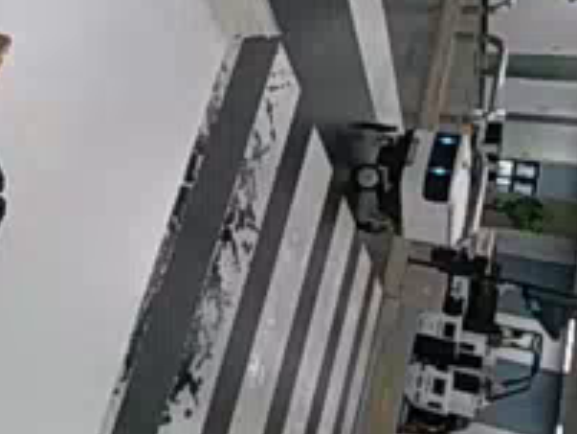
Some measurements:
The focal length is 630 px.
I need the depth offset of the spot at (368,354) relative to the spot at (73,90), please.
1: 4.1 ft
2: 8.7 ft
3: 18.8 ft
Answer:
3
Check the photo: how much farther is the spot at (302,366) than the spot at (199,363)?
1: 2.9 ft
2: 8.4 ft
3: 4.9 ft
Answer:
3
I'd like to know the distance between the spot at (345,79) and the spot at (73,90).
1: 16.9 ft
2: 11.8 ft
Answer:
2
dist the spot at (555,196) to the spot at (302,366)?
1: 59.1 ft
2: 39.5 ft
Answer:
2
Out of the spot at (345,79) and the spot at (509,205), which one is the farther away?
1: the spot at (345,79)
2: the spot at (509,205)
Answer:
2
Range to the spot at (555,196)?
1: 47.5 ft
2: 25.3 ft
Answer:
1
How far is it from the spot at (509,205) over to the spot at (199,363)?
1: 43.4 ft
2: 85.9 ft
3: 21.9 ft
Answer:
1
